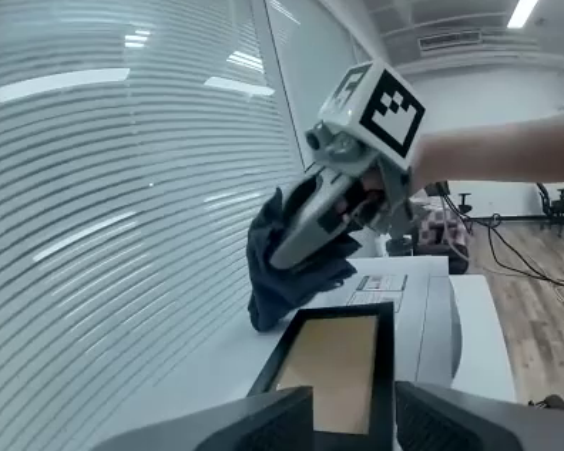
(1) What's the camera depth reading for point (275, 86)?
Solution: Approximately 71.2 centimeters.
(2) What's the camera's distance to point (200, 150)?
Solution: 49.9 centimeters, roughly.
(3) how far away is point (369, 113) from the camera in this shot
Solution: I'd estimate 14.0 centimeters.
(4) I want to know how far point (225, 248) is from the camera.
Solution: 51.3 centimeters.
(5) Taking depth into account, what's the distance between point (249, 379) and point (225, 248)?
Solution: Roughly 35.7 centimeters.
(6) depth from camera for point (379, 309)
Solution: Estimated at 19.7 centimeters.
